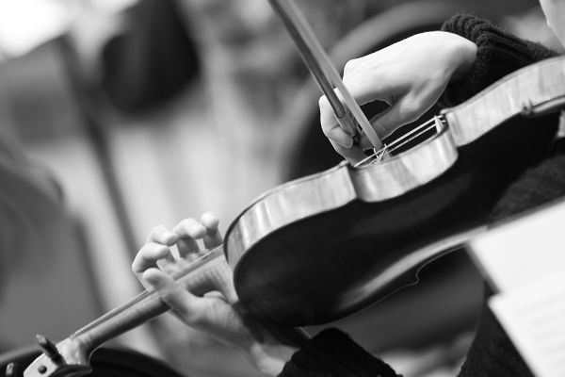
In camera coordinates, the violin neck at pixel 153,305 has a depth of 84 centimetres.
